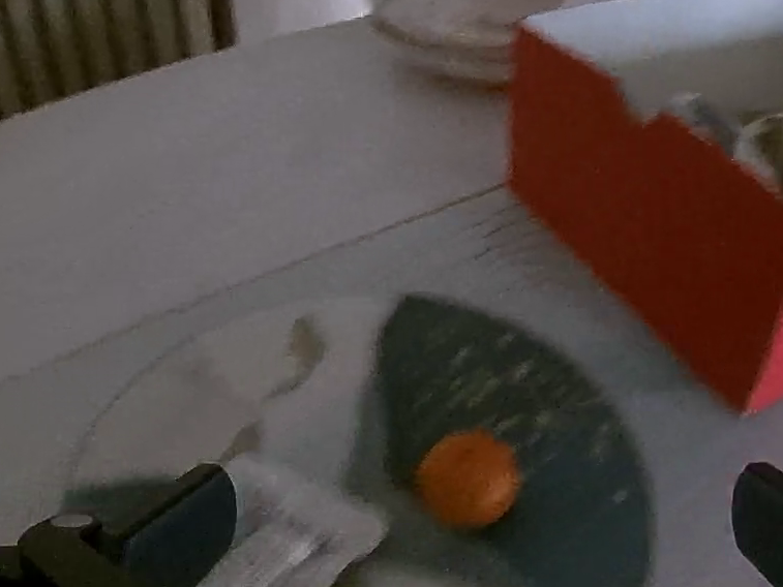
State which way the red cardboard box at (710,259) must move sideways for it to be horizontally centred in the photo. left
If the robot picked up the red cardboard box at (710,259), would it need to carry it left or right to reach the orange at (469,479)? left
With the gripper camera view in mind, would the orange at (469,479) be wider than 0.02 metres? Answer yes or no. yes
To head to the orange at (469,479), should the red cardboard box at (710,259) move down or up in the image? down
